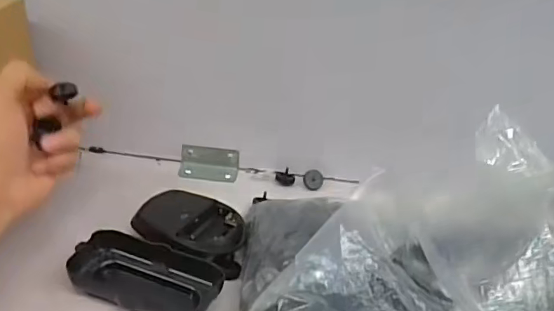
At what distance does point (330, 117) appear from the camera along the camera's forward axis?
2.234 feet

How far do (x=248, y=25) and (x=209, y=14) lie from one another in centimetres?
5.8

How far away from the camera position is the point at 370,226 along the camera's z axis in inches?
14.15

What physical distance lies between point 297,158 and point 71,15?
33.7 centimetres

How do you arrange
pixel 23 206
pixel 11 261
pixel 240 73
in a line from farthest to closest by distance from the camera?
pixel 240 73 → pixel 11 261 → pixel 23 206

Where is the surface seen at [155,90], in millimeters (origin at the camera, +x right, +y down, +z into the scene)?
(-163, -87, 655)

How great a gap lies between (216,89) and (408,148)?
0.898ft

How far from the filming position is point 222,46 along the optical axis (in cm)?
69.5

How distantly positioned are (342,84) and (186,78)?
216 millimetres

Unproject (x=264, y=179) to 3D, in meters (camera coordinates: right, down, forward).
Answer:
(-0.013, 0.024, 0.503)

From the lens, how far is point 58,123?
379mm

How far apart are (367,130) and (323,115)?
6.6 centimetres

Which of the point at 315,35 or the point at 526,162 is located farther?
the point at 315,35

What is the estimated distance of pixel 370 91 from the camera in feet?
2.190

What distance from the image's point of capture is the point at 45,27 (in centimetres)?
56.4

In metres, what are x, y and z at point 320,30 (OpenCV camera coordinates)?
(0.062, -0.179, 0.701)

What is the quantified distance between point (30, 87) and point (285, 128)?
1.263ft

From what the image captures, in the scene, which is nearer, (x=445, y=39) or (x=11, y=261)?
(x=11, y=261)

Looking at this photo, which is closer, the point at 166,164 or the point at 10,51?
the point at 10,51

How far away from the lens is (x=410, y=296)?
1.076 feet

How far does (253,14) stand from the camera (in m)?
0.711

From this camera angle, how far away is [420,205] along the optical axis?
613mm

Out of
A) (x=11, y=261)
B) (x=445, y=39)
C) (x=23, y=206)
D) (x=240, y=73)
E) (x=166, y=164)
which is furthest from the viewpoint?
(x=240, y=73)
